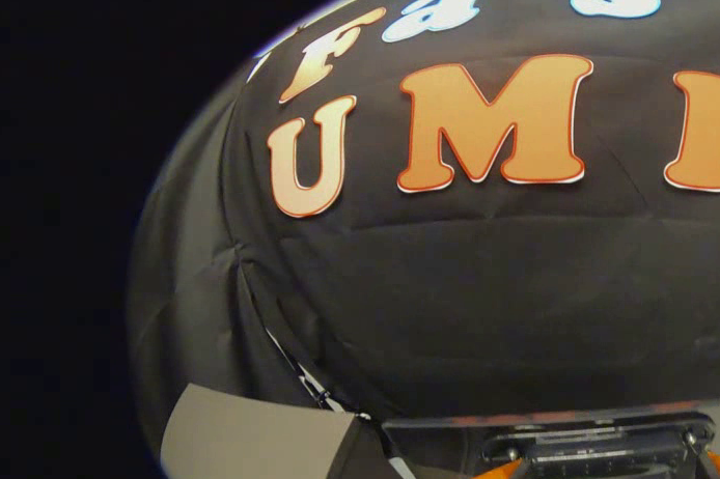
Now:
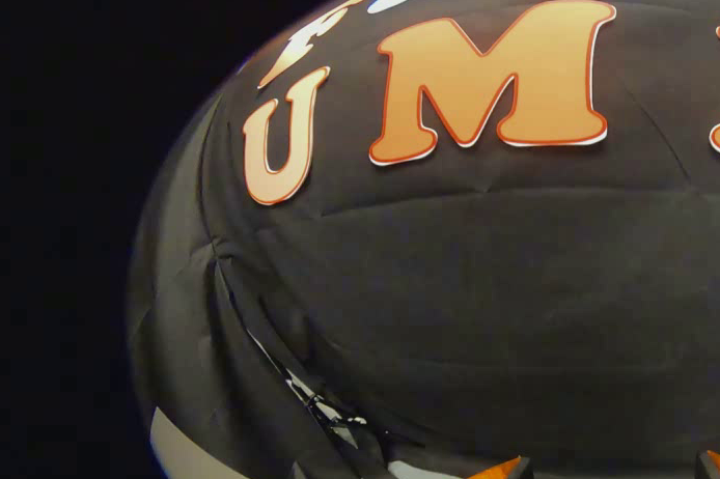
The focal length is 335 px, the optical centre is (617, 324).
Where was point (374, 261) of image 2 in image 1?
[394, 271]
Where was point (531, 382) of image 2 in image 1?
[523, 373]
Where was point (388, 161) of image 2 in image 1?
[413, 189]
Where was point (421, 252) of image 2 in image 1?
[436, 265]
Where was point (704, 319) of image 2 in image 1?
[664, 320]
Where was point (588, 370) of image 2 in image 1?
[570, 363]
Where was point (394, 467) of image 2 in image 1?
[394, 463]
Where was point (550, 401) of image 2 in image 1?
[538, 391]
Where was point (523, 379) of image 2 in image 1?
[516, 371]
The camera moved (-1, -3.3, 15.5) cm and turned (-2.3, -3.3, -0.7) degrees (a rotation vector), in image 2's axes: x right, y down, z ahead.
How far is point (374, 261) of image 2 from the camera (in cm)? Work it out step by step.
Same point in image 1: (394, 271)
Lens distortion: too large to triangulate
Depth by eye ≈ 48.6 cm
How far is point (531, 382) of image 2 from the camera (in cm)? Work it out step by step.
Same point in image 1: (523, 373)
Lens distortion: too large to triangulate
Depth by eye ≈ 69.0 cm
